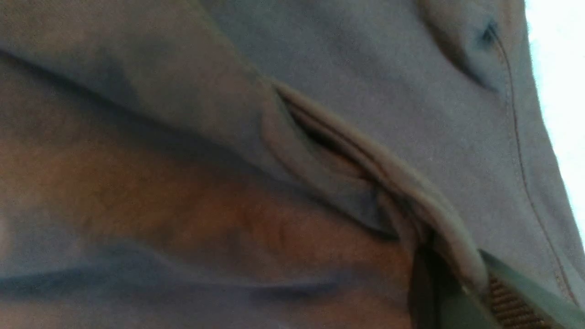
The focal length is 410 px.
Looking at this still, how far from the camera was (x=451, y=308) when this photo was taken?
3.25 inches

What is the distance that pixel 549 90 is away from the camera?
0.186m

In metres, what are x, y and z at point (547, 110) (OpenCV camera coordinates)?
(0.110, -0.028, 0.186)

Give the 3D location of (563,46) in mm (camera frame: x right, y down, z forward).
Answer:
(117, -56, 186)

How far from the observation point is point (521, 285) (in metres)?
0.087

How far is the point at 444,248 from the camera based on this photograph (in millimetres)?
107

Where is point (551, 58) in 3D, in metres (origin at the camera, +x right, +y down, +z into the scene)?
(0.111, -0.051, 0.185)

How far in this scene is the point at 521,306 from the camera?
8.2 cm

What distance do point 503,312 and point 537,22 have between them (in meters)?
0.152

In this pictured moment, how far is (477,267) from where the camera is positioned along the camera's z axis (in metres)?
0.097

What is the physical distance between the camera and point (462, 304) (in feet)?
0.276

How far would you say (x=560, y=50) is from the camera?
0.186 meters

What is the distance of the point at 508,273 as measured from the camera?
0.092 m
